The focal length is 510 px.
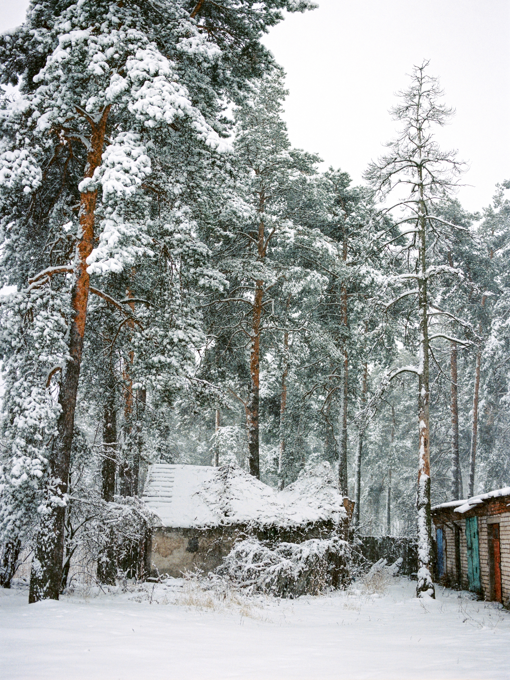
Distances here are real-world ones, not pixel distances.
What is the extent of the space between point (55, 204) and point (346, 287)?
14.2 metres

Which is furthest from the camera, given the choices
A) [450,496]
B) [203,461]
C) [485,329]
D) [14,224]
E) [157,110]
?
[203,461]

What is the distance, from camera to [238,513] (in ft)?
48.4

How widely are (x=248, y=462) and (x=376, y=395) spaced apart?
17.2 feet

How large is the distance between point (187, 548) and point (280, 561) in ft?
11.9

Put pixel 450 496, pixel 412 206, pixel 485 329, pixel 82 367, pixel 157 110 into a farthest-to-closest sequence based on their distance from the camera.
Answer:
pixel 450 496 > pixel 485 329 > pixel 412 206 > pixel 82 367 > pixel 157 110

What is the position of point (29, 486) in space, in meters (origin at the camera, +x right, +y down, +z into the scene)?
(-4.21, 2.74, 9.58)

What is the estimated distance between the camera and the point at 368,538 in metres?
25.5

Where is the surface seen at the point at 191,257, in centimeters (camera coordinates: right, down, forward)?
(-149, -194, 1198)

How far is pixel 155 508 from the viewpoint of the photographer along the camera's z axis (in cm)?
1566

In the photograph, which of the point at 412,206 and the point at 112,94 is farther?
the point at 412,206

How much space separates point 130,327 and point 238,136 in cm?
969

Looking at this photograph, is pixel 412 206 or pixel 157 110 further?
pixel 412 206

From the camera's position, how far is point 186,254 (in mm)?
11938

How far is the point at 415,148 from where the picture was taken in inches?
651

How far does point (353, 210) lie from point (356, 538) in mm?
14127

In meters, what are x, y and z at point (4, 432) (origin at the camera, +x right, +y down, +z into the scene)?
(-5.00, 1.85, 10.21)

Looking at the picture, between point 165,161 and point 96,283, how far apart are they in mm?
3944

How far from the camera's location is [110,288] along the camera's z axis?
1386cm

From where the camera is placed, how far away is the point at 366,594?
14.7 metres

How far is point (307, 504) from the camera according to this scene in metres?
16.3

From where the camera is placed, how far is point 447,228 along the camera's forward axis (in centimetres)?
1716

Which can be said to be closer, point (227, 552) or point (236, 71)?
point (236, 71)
